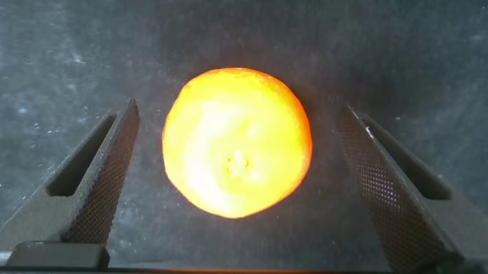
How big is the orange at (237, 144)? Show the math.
Physical size ~ 7.0 cm
Edge pixels: (237, 68), (237, 217)
Size in pixels = 217 - 68 = 149 px
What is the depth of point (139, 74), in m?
0.15
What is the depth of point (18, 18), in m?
0.14
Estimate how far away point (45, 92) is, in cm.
15.9
